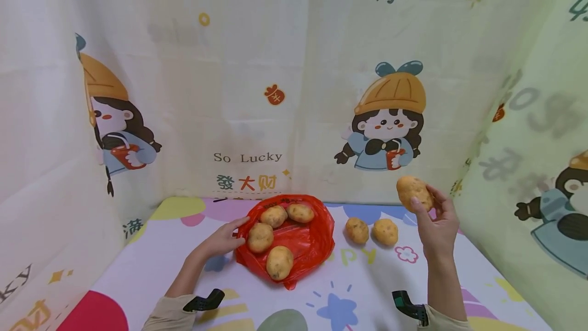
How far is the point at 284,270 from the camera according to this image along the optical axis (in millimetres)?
480

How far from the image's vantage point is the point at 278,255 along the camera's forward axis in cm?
49.5

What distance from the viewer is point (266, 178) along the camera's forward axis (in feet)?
2.365

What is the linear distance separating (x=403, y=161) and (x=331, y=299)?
51.4 centimetres

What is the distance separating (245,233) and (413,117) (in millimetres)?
629

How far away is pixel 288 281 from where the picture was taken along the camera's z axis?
497mm

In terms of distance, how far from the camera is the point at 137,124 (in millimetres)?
571

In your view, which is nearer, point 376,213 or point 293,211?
point 293,211

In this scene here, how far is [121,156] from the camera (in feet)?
1.941

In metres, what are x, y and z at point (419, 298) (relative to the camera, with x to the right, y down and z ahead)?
(0.290, 0.346, 0.494)

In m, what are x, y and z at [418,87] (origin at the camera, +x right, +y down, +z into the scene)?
(0.354, -0.249, 0.608)

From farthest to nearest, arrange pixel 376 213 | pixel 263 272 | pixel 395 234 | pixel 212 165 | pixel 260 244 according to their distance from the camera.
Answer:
pixel 376 213 → pixel 212 165 → pixel 395 234 → pixel 260 244 → pixel 263 272

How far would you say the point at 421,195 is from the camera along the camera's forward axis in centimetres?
42.4

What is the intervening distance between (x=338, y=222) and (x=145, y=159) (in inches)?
24.48

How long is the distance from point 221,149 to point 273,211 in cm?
25.9

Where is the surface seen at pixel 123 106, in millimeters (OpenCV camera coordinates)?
(-436, -165, 539)

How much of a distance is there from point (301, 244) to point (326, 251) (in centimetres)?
7.7

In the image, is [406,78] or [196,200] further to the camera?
[196,200]

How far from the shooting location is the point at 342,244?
23.83 inches

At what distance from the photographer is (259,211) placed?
0.633 metres

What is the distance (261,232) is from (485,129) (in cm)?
76.2

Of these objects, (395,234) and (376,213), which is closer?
(395,234)

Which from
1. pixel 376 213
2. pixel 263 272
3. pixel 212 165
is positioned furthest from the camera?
pixel 376 213
